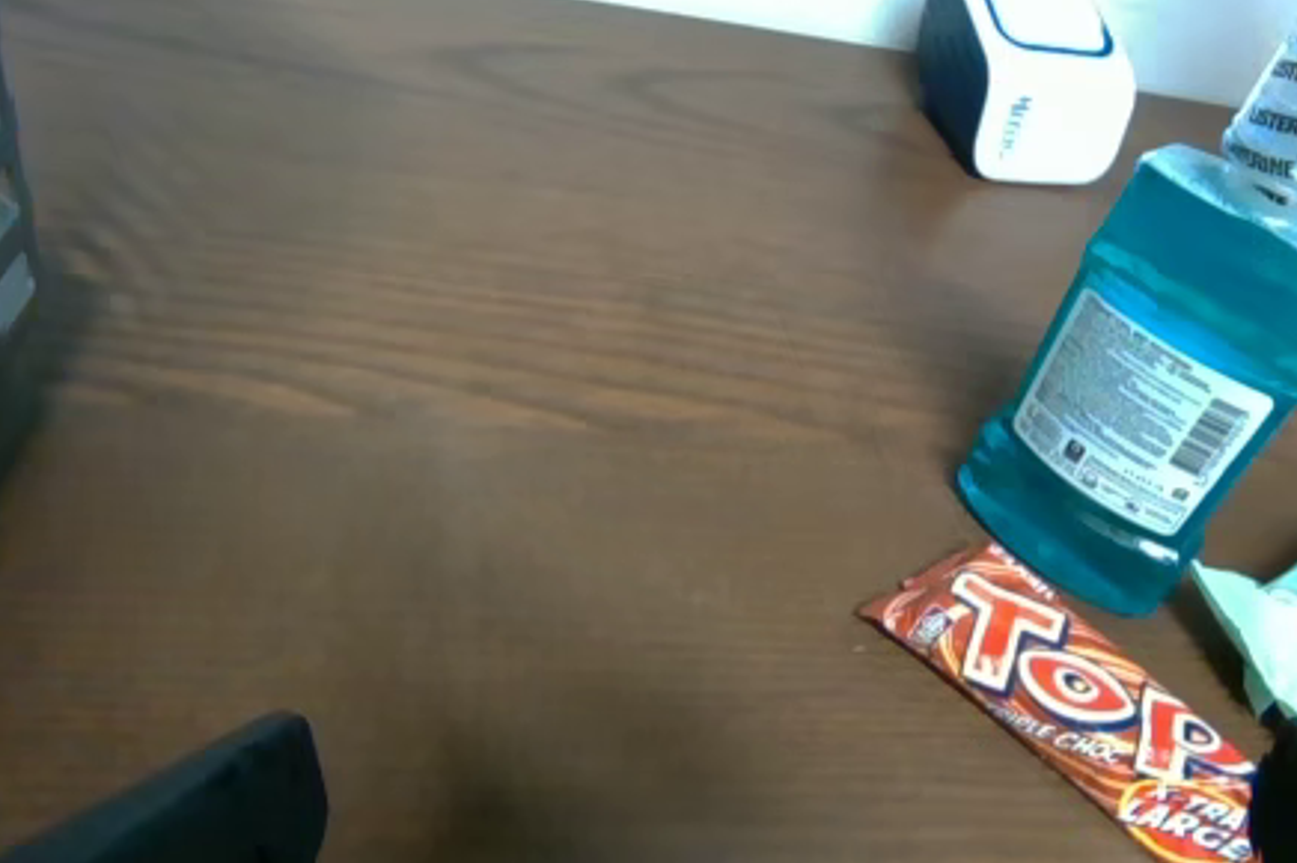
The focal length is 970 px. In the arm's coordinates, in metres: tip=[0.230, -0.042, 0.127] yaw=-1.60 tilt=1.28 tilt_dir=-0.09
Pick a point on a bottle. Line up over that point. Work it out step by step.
Bottle: at (1224, 296)
Spot straight below the gripper: below the picture
Gap right in the picture ≈ 0.117 m
Gap up in the picture ≈ 0.151 m
Picture right, in the arm's axes = (cos(yaw), sin(yaw)) = (cos(-1.60), sin(-1.60)) = (-0.029, -1.000)
Picture up, in the arm's axes = (-sin(yaw), cos(yaw)) = (1.000, -0.029)
Move = gap right × picture right + gap up × picture up = 0.117 × (-0.029, -1.000) + 0.151 × (1.000, -0.029) = (0.148, -0.121) m
Target = tip + move = (0.230, -0.042) + (0.148, -0.121) = (0.378, -0.163) m
Distance to move = √(0.148² + (-0.121)²) = 0.191 m
Lined up before the move (within 0.02 m)? 0.191 ≥ 0.02, so no
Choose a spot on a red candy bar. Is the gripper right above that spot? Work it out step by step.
Red candy bar: at (971, 617)
Spot straight below the gripper: below the picture
Gap right in the picture ≈ 0.082 m
Gap up in the picture ≈ 0.117 m
Picture right, in the arm's axes = (cos(yaw), sin(yaw)) = (cos(-1.60), sin(-1.60)) = (-0.029, -1.000)
Picture up, in the arm's axes = (-sin(yaw), cos(yaw)) = (1.000, -0.029)
Move = gap right × picture right + gap up × picture up = 0.082 × (-0.029, -1.000) + 0.117 × (1.000, -0.029) = (0.115, -0.085) m
Target = tip + move = (0.230, -0.042) + (0.115, -0.085) = (0.345, -0.127) m
Distance to move = √(0.115² + (-0.085)²) = 0.143 m
Lined up (within 0.02 m)? 0.143 ≥ 0.02, so no
